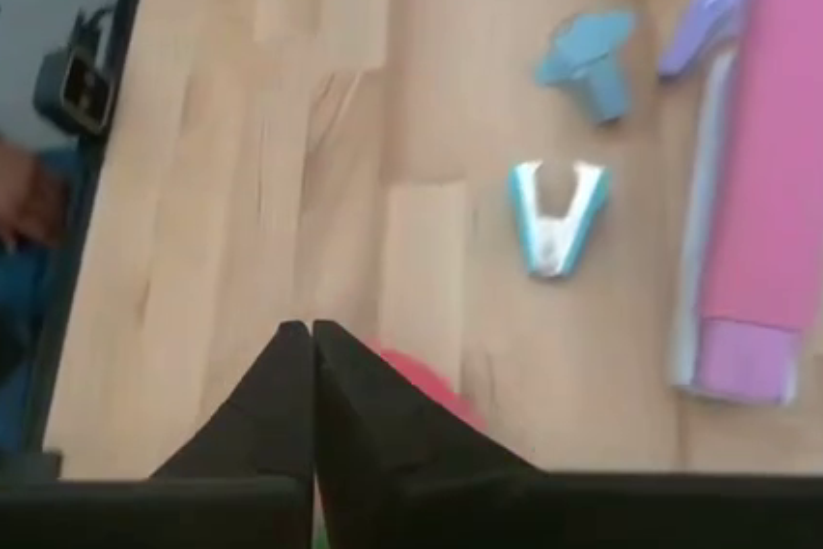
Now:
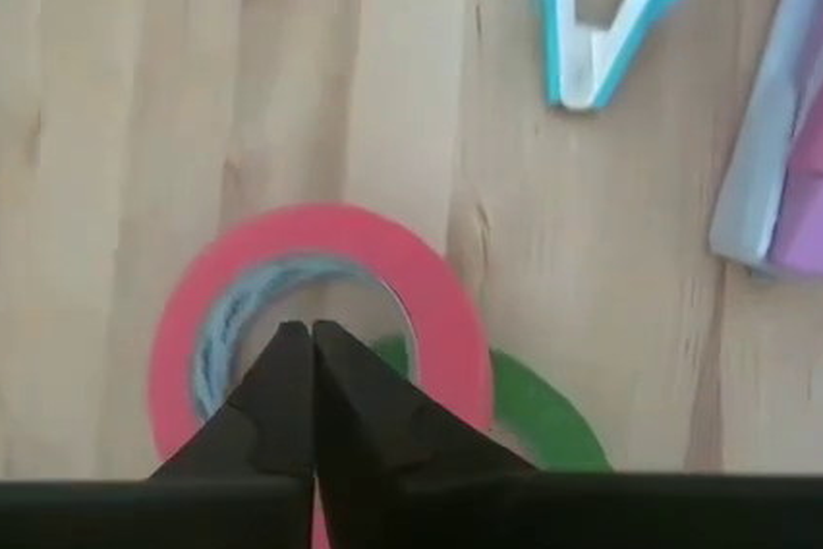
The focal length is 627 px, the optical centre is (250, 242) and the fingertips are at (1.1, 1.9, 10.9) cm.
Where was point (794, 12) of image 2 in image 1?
[697, 208]
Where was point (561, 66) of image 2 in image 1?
[534, 246]
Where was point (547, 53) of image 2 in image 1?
[523, 237]
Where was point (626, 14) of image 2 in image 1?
[576, 209]
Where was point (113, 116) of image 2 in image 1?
[203, 289]
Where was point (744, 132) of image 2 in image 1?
[677, 295]
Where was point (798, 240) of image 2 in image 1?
[711, 368]
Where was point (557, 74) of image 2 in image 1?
[531, 251]
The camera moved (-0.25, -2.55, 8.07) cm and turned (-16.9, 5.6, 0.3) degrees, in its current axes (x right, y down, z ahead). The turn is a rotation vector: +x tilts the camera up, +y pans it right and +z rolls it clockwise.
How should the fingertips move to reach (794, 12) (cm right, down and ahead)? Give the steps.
In image 1: (697, 208)
Lens distortion: small
Without the rotation = (697, 208) rotated by (16.9, -5.6, -0.3) degrees = (633, 20)
Shift in x = 633 - 794 = -161 px
Pixels from centre = 633 - 250 = 383 px
Depth = (focal length * move right - pixels from centre * move ahead) / shift = (627 * (-0.25) - 383 * 8.07) / (-161) = (-156.75 - 3090.81) / (-161) = -3247.56 / (-161) = 20.2 cm
Right of the camera ≈ 17.8 cm
Down from the camera ≈ -7.5 cm
From the fingertips = (right, down, depth) - fingertips = (17.8, -7.5, 20.2) - (1.1, 1.9, 10.9) = (16.7, -9.4, 9.3) cm
Between the fingers? no
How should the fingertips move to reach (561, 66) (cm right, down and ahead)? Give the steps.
In image 1: (534, 246)
Lens distortion: small
Without the rotation = (534, 246) rotated by (16.9, -5.6, -0.3) degrees = (472, 58)
Shift in x = 472 - 561 = -89 px
Pixels from centre = 472 - 250 = 222 px
Depth = (focal length * move right - pixels from centre * move ahead) / shift = (627 * (-0.25) - 222 * 8.07) / (-89) = (-156.75 - 1791.54) / (-89) = -1948.29 / (-89) = 21.9 cm
Right of the camera = (x - centre x) * depth / focal length = (561 - 250) * 21.9 / 627 = 10.9 cm
Down from the camera = (y - centre y) * depth / focal length = (66 - 242) * 21.9 / 627 = -6.1 cm
From the fingertips = (right, down, depth) - fingertips = (10.9, -6.1, 21.9) - (1.1, 1.9, 10.9) = (9.8, -8.0, 11.0) cm
Between the fingers? no
